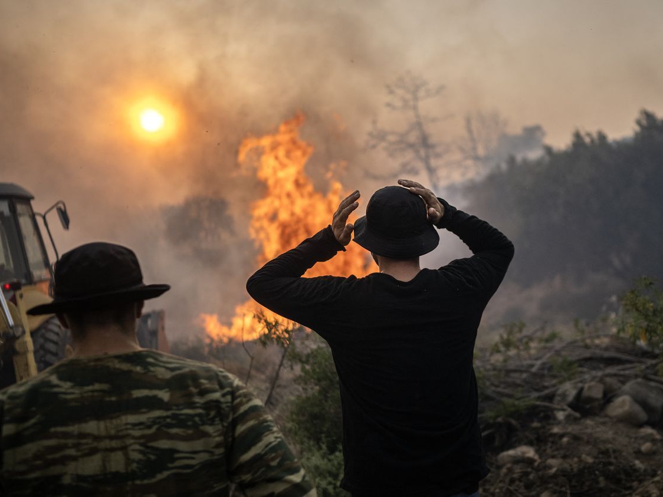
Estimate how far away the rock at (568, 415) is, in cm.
589.3
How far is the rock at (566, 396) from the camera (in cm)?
624.2
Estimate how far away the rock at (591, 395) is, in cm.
605.5
